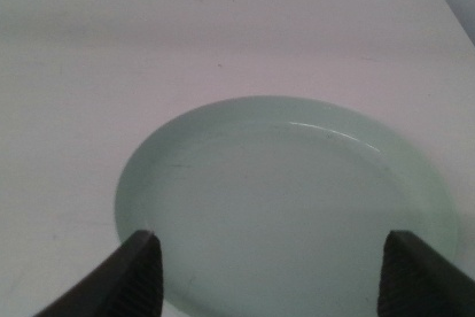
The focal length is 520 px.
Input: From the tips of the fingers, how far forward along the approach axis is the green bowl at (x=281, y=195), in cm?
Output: 18.0 cm.
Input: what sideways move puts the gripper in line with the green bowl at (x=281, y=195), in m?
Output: Right: 0.013 m.
